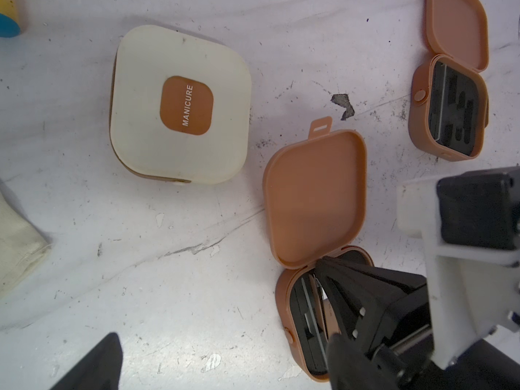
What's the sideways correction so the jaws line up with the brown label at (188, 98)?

From here, 3.1 centimetres to the left.

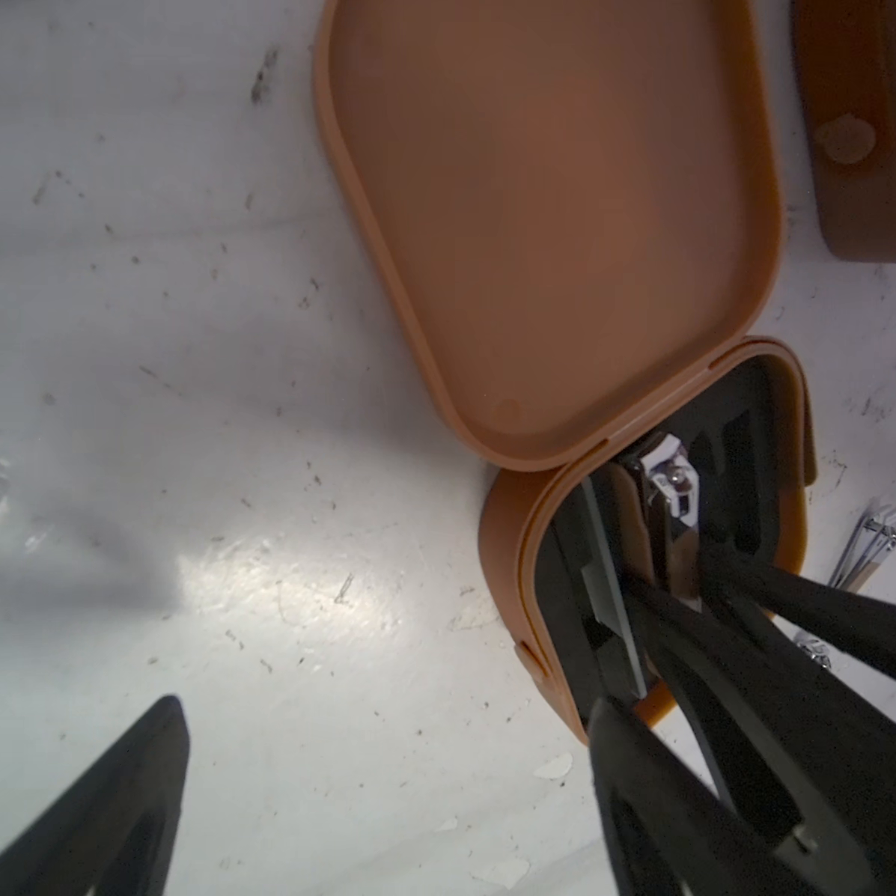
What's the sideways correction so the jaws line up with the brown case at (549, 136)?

From here, 3.4 centimetres to the right.

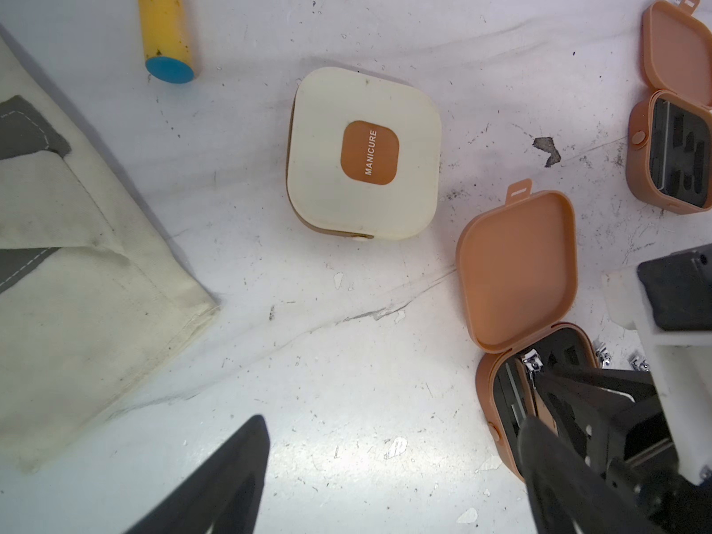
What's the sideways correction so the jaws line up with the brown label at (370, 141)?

From here, 2.0 centimetres to the left.

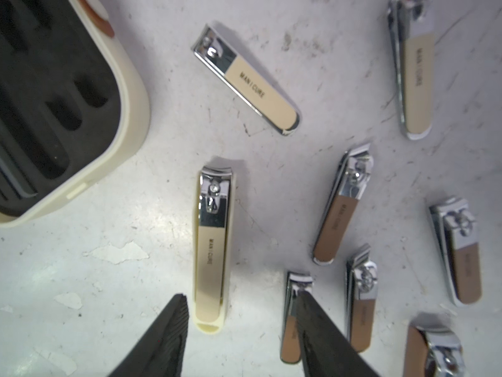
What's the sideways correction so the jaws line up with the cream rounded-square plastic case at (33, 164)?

From here, 10.0 centimetres to the left.

